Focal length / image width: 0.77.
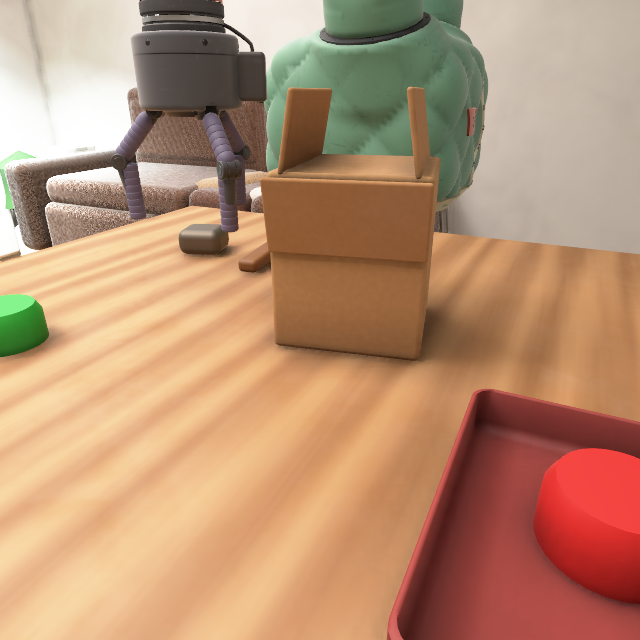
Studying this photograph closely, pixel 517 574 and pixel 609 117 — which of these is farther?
pixel 609 117

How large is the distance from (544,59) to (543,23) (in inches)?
5.96

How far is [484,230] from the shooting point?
2773 millimetres

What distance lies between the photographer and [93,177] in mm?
2776

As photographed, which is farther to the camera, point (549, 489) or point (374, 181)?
point (374, 181)

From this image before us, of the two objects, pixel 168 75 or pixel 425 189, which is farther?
pixel 168 75

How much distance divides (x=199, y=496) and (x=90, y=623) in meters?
0.068

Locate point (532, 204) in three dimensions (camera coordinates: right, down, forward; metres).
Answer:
(1.115, -0.606, 2.616)

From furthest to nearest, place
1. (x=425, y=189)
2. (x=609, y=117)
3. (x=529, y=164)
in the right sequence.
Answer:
1. (x=529, y=164)
2. (x=609, y=117)
3. (x=425, y=189)

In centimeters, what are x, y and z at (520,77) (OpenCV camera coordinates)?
(97.5, -118.0, 242.6)

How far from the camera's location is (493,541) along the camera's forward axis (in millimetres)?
212

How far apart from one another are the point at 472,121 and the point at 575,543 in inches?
29.20

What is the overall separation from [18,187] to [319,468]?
3.185 m

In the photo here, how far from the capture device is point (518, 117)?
2494 mm

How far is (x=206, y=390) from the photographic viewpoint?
0.326m

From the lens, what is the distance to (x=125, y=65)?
3397 mm

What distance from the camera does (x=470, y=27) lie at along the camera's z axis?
2.439 m

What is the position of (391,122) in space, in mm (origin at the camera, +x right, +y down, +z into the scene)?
(107, -294, 744)

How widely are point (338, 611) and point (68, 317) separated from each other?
35.2 centimetres

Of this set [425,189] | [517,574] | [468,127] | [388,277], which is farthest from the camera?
[468,127]

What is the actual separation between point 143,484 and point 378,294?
0.188 metres

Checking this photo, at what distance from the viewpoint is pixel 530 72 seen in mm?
2401

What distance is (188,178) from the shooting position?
272.9 cm
